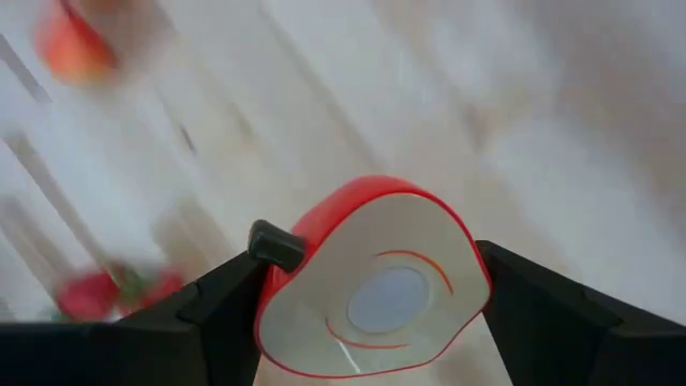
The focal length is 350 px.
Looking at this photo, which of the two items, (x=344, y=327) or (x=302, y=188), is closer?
(x=344, y=327)

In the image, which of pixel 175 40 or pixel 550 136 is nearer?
pixel 550 136

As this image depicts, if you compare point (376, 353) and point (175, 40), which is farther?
point (175, 40)

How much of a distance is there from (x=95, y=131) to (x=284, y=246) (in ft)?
0.623

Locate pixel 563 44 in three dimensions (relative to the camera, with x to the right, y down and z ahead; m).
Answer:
(0.099, -0.068, 0.156)

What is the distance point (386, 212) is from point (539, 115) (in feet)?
0.405

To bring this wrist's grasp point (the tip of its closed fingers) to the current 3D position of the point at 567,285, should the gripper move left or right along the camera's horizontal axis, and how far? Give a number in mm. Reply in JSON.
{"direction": "right", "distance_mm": 37}

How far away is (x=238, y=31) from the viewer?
0.595 ft

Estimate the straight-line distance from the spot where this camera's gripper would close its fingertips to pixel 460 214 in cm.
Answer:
8.0

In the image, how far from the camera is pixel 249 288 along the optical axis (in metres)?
0.079

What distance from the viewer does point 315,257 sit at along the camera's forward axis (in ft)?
0.258

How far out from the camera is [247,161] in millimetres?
189

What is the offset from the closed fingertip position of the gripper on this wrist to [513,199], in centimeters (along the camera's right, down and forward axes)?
(7.2, -1.6, 5.9)

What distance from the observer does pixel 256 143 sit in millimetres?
187

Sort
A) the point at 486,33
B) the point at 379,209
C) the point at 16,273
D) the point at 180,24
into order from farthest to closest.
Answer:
1. the point at 16,273
2. the point at 180,24
3. the point at 486,33
4. the point at 379,209

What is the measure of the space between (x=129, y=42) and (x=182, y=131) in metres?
0.058

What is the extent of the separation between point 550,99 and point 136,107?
21.7 cm

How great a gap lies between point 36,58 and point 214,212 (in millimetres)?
142

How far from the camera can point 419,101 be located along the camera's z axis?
0.558 feet

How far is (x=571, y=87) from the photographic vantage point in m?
0.158

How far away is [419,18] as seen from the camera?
0.542ft

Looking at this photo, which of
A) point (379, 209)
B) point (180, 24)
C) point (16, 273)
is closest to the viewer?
point (379, 209)

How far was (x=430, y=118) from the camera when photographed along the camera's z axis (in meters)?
0.170

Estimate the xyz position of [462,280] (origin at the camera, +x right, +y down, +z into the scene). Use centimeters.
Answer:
(3.0, 2.1, 8.8)

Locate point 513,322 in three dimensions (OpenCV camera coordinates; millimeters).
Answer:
(40, 30, 82)

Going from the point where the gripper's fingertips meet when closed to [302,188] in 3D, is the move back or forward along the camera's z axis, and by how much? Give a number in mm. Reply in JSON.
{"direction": "forward", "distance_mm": 77}

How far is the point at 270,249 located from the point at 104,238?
7.40 inches
